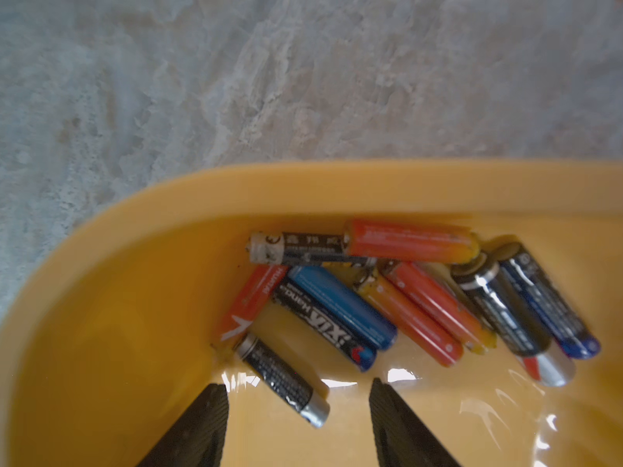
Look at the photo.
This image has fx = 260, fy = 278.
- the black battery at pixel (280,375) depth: 97 mm
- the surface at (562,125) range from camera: 86 mm
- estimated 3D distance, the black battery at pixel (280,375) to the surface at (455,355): 63 mm
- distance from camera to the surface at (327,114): 89 mm
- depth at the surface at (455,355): 93 mm
